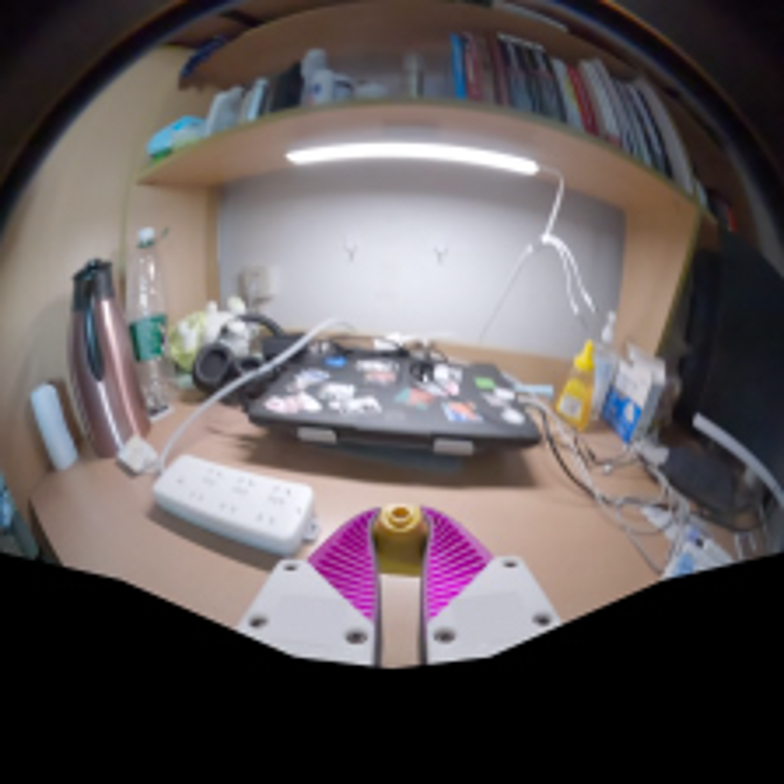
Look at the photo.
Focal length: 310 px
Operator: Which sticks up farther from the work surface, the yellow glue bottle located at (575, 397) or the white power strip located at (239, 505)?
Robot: The yellow glue bottle
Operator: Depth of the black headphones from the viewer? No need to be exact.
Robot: 49cm
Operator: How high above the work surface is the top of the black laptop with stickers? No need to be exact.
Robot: 7cm
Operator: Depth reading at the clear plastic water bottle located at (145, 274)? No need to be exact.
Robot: 35cm
